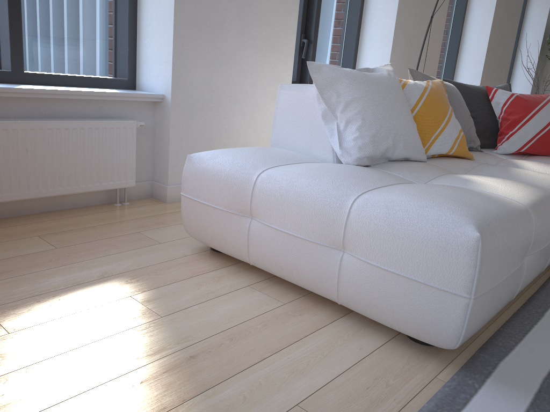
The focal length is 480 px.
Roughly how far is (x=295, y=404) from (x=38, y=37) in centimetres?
226

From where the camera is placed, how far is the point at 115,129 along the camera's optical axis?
243cm

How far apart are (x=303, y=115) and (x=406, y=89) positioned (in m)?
0.55

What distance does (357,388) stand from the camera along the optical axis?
1.21 m

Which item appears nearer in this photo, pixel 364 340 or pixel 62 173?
pixel 364 340

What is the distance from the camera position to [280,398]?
115cm

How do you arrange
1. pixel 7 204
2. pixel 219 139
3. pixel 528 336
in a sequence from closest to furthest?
pixel 528 336 → pixel 7 204 → pixel 219 139

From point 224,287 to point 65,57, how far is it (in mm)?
1686

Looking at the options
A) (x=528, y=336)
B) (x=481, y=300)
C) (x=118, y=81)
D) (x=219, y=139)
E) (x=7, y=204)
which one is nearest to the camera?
(x=481, y=300)

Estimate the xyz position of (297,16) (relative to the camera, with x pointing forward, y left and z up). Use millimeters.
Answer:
(3164, -148, 1258)

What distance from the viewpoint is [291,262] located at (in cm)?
165

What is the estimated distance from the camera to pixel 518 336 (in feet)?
5.03

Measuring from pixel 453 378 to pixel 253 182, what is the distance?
91 centimetres

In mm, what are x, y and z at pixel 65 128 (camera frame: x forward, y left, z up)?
(2238, 983, 365)

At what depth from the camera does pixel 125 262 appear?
185 centimetres

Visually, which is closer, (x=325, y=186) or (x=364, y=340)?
(x=364, y=340)

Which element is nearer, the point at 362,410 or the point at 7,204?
the point at 362,410

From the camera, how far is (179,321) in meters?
1.45

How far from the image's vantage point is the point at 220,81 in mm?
2810

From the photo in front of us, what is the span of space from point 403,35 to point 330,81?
261cm

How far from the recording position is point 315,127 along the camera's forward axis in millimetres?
2145

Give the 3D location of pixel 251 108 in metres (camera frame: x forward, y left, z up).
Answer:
(3.05, 0.15, 0.63)

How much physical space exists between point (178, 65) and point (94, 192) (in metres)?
0.82
